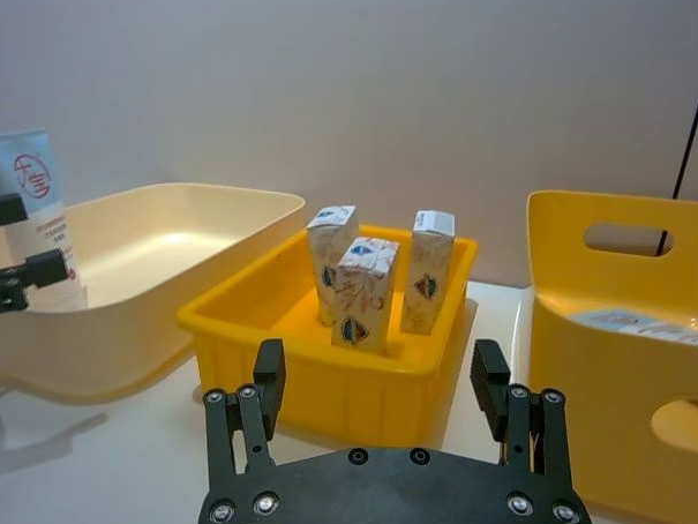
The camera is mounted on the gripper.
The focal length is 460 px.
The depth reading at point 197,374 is 360 millimetres.
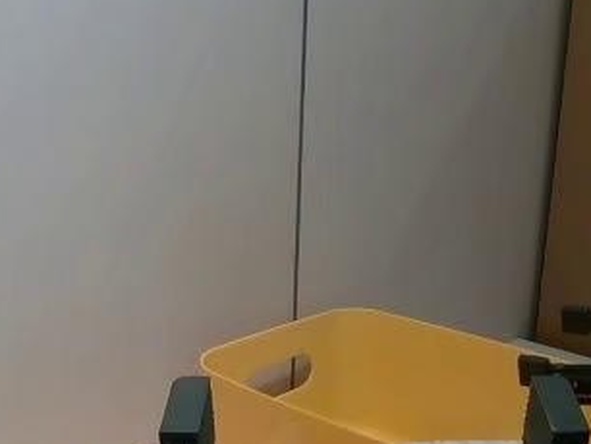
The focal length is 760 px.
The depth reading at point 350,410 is 675 millimetres.
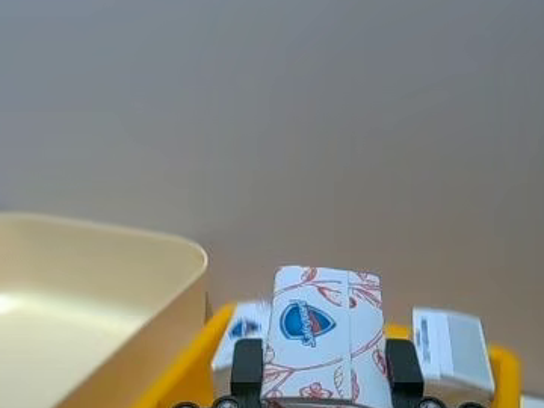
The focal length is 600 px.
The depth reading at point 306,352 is 156 millimetres.
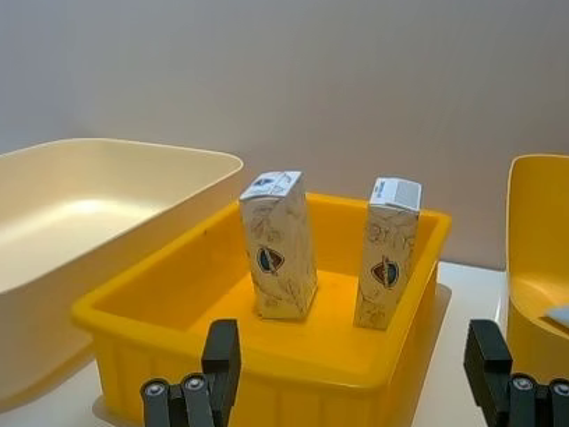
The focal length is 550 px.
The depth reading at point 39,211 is 620 millimetres.
